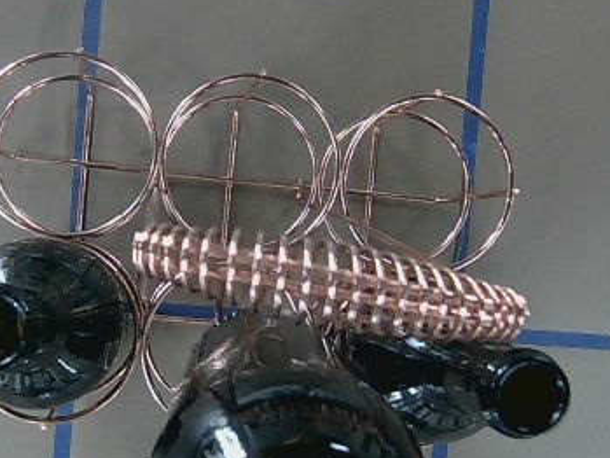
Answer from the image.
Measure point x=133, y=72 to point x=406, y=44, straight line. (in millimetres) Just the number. 168
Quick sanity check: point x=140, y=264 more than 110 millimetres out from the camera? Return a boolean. true
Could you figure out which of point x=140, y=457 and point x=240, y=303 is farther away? point x=140, y=457
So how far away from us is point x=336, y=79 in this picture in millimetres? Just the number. 505
